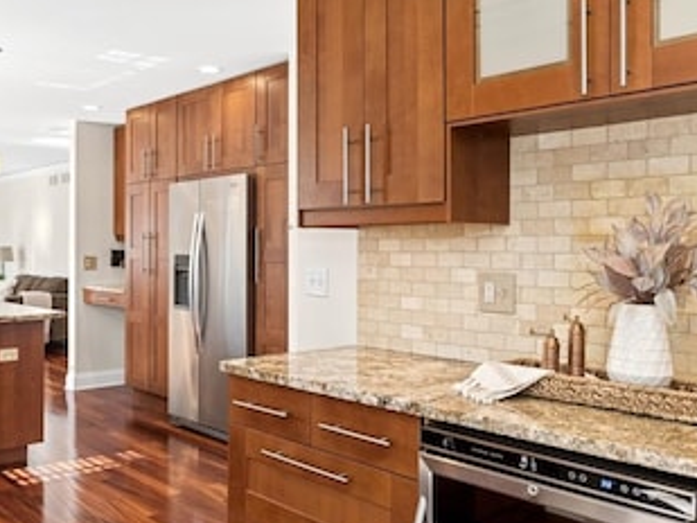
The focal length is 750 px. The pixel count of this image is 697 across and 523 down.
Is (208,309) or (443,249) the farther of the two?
(208,309)

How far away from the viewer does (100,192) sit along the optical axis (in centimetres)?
658

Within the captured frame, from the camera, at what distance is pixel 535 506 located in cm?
162

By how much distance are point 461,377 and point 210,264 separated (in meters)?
3.07

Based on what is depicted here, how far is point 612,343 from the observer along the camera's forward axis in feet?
6.42

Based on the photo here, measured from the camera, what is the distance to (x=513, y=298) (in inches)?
94.7

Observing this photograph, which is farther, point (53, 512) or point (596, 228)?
point (53, 512)

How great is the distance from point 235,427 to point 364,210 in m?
0.81

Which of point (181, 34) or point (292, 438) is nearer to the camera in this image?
point (292, 438)

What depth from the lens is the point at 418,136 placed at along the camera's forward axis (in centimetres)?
230

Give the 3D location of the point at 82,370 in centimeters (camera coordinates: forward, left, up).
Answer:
(638, 235, -97)

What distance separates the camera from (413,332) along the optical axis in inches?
105

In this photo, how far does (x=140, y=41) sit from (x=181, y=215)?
4.78 ft

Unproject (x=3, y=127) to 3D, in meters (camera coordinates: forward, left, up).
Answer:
(6.86, 3.34, 1.30)

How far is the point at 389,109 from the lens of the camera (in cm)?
238

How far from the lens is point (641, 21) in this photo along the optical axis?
1.84 m

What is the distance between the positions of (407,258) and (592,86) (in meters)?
0.96

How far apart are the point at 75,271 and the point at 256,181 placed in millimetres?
2497

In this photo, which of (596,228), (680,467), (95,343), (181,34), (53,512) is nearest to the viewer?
(680,467)

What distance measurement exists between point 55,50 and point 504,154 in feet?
9.92

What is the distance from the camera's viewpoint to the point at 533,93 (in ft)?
6.71

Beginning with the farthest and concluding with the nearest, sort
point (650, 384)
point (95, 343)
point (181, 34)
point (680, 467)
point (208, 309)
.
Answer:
point (95, 343) → point (208, 309) → point (181, 34) → point (650, 384) → point (680, 467)

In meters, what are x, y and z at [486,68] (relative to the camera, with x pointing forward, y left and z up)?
(2.15, -0.37, 0.54)
